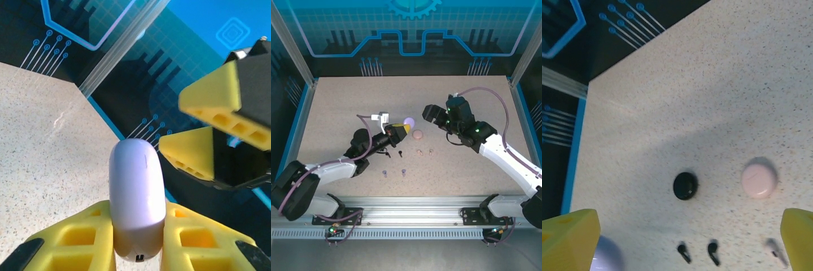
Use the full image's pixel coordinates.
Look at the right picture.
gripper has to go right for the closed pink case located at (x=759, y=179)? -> Yes.
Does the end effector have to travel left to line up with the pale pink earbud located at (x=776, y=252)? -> No.
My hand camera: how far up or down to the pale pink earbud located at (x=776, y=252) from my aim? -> Approximately 18 centimeters down.
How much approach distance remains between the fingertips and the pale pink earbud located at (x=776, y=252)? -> 12 centimeters or so.
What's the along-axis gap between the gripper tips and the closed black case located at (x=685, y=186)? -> I'd say 23 centimeters.
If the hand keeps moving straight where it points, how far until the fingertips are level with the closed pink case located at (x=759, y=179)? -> 18 centimeters along the approach axis.
